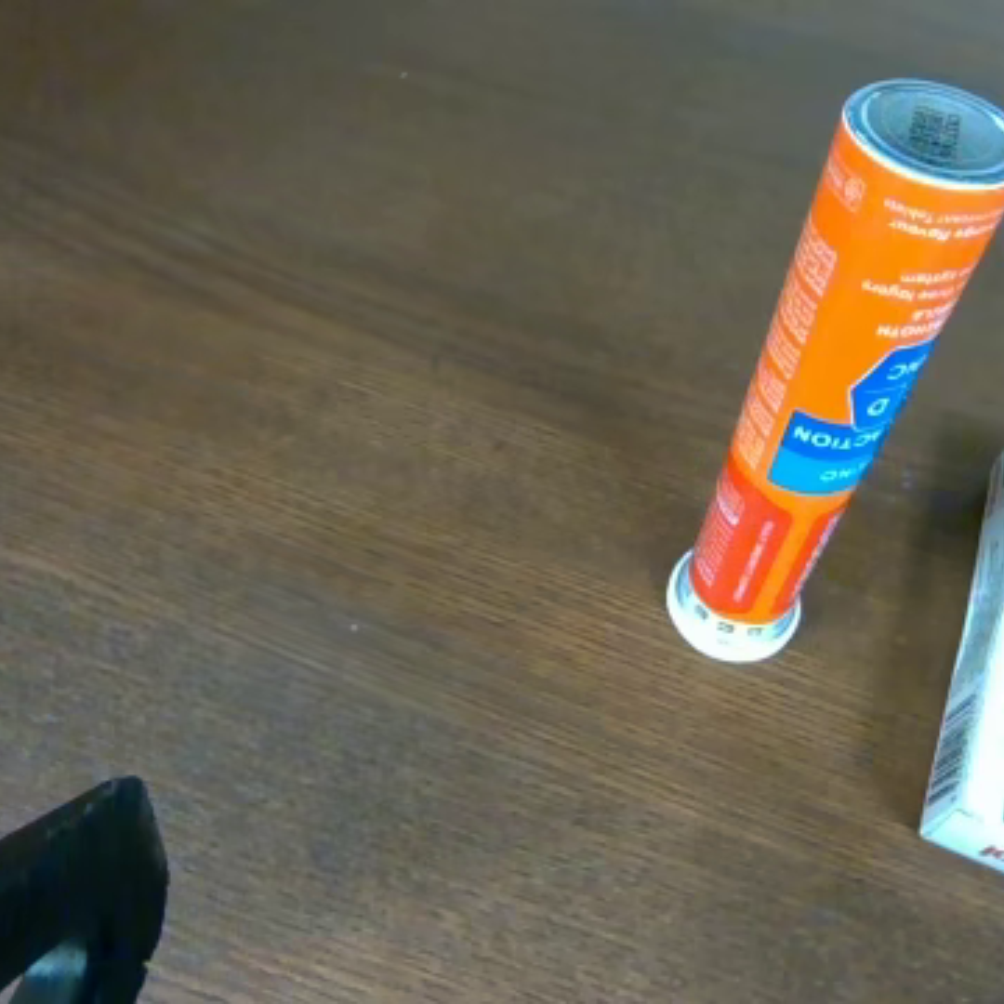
The width of the orange cylindrical tube is 0.027 metres.
The orange cylindrical tube lies at roughly 0.130 metres from the camera.
